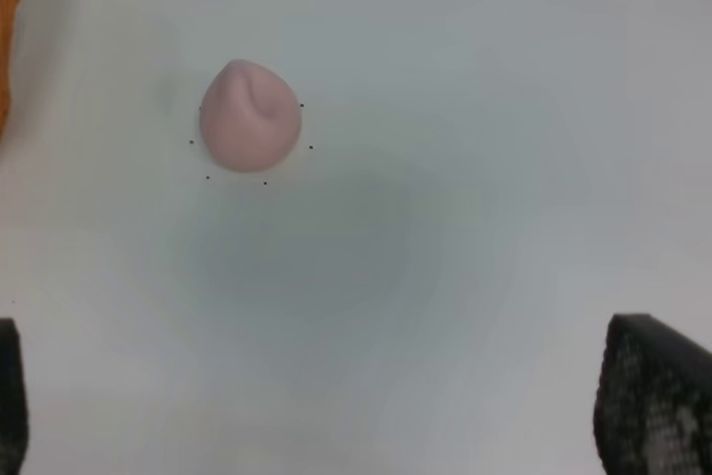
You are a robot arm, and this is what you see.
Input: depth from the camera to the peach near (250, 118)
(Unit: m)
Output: It's 0.479 m away.
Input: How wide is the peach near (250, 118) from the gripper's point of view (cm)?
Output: Approximately 6.4 cm.
